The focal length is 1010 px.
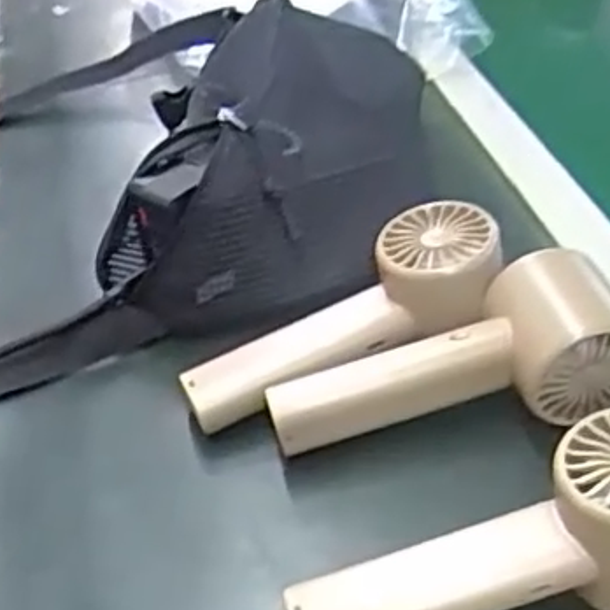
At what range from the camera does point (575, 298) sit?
1.408 ft

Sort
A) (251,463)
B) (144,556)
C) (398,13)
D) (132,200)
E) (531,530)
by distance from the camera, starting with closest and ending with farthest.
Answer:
(531,530) → (144,556) → (251,463) → (132,200) → (398,13)

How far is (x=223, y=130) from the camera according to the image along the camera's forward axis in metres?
0.52

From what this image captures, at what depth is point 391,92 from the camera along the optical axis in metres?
0.62

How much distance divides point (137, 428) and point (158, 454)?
0.080 feet

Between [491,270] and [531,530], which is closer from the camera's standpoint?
[531,530]

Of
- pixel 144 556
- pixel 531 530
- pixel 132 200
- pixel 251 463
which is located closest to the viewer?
pixel 531 530

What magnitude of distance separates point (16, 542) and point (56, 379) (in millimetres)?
116

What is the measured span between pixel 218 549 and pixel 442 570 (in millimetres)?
99

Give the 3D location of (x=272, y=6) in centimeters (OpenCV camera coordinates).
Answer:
(-2.1, -18.6, 65.6)

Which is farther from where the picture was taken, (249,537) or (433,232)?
(433,232)

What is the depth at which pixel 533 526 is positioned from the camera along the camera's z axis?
0.36m

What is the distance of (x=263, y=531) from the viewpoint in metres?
0.41

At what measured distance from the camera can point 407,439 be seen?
0.44 meters

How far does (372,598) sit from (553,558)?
0.215 feet

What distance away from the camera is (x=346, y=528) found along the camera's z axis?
0.41m

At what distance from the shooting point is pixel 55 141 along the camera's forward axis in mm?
723

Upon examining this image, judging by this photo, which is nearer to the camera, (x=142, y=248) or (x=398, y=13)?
(x=142, y=248)

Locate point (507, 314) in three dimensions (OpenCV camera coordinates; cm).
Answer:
(8.8, 0.5, 44.3)

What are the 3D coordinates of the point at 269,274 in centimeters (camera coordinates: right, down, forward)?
(-1.8, -1.5, 51.3)

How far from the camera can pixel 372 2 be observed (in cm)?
71.9

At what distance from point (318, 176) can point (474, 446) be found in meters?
0.17

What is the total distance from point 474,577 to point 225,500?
124 mm
